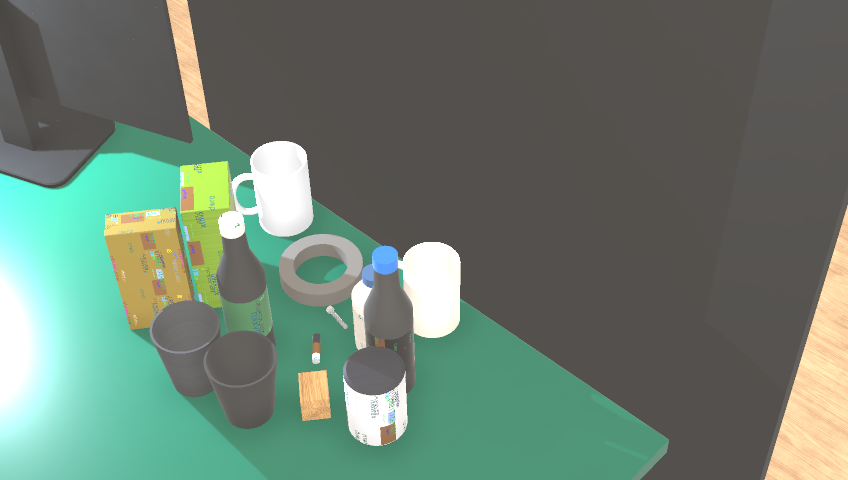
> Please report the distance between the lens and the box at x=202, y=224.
1.61 meters
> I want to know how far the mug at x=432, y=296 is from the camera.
1.62 meters
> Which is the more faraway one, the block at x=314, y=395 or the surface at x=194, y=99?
the surface at x=194, y=99
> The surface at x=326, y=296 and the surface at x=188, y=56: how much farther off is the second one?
1.69 meters
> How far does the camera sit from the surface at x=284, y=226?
1.81 meters
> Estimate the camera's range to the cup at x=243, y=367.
1.60 meters
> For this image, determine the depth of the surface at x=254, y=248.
1.81 meters
